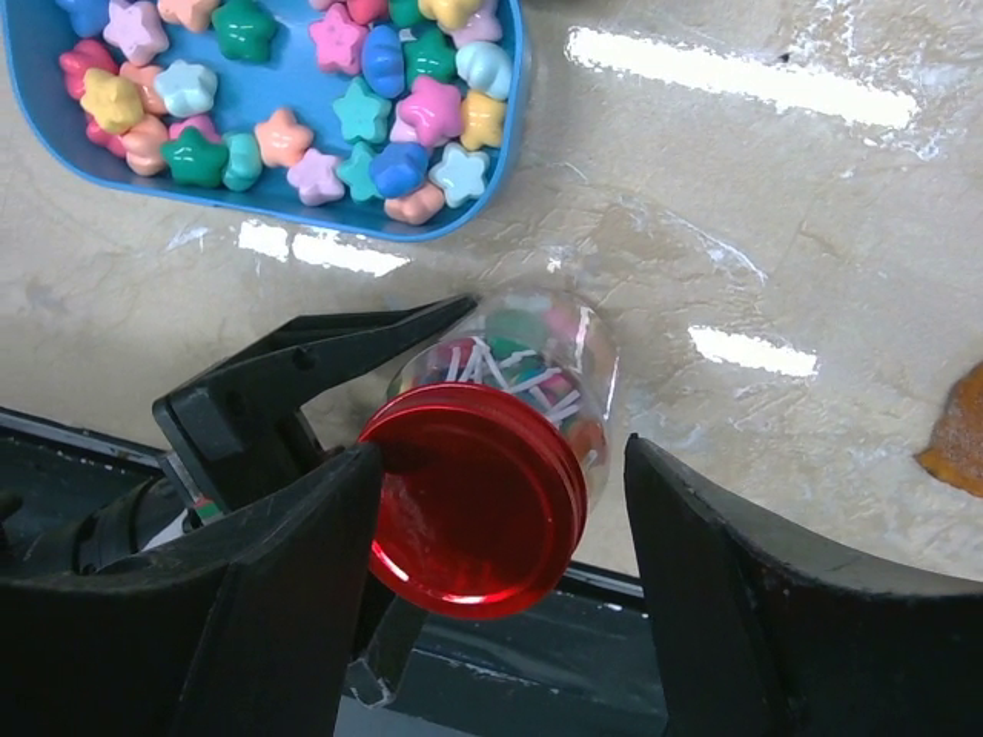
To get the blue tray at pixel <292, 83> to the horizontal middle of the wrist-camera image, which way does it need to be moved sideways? Right
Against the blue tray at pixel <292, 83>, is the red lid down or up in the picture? Down
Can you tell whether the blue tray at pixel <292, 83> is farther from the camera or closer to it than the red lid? Farther
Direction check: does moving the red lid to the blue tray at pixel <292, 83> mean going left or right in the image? Left
